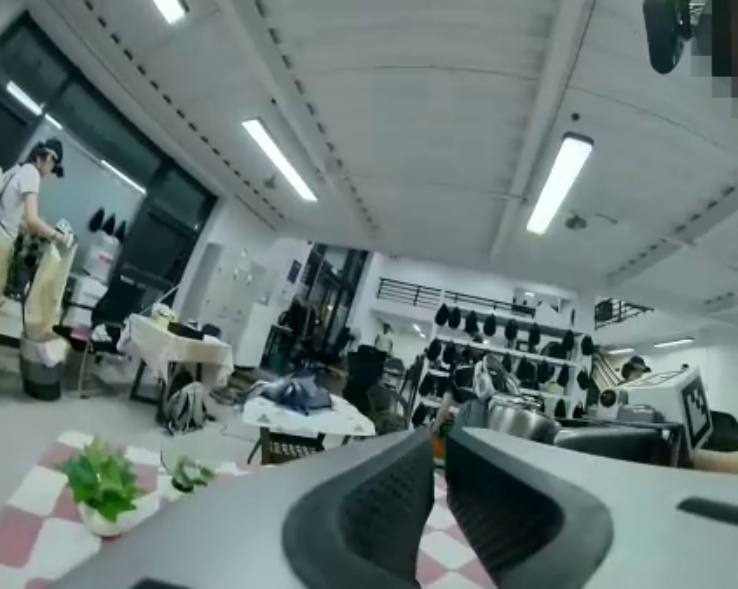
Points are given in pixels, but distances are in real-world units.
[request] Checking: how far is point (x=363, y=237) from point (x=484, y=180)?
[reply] 2.24 metres.
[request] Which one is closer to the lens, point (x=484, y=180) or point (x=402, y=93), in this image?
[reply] Point (x=402, y=93).
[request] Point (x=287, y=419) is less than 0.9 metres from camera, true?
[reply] Nope.
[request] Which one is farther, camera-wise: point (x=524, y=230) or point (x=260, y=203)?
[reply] Point (x=260, y=203).
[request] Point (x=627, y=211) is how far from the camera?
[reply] 1.70 metres.
